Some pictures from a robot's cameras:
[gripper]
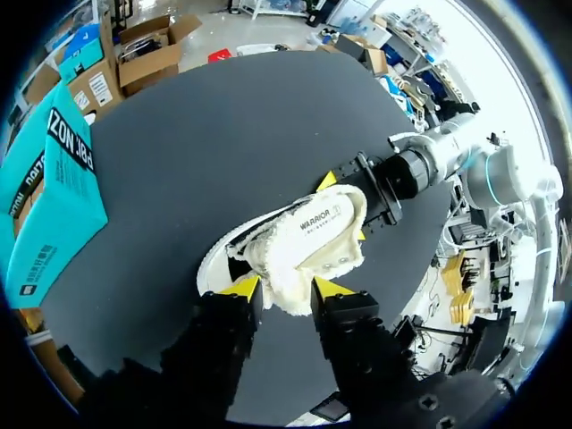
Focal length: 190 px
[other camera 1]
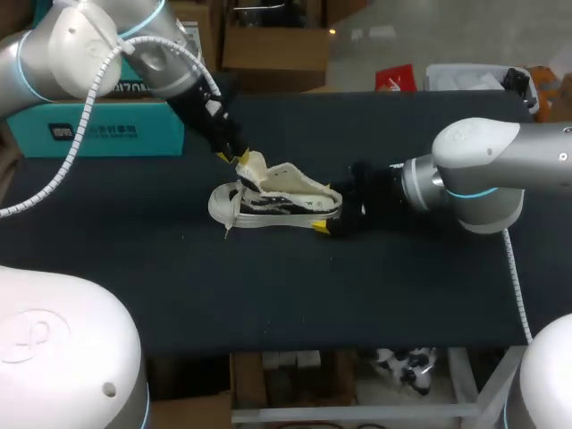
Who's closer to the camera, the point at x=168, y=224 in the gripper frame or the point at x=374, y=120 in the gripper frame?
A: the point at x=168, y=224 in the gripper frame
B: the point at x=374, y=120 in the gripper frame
A
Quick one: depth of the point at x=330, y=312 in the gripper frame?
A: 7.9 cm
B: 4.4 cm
A
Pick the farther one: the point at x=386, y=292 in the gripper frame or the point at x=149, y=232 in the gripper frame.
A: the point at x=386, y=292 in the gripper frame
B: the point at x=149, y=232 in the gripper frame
A
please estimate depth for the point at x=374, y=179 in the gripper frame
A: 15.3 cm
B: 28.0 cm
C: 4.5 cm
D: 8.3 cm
B
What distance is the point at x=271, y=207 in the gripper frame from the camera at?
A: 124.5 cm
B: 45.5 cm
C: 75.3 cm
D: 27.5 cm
D
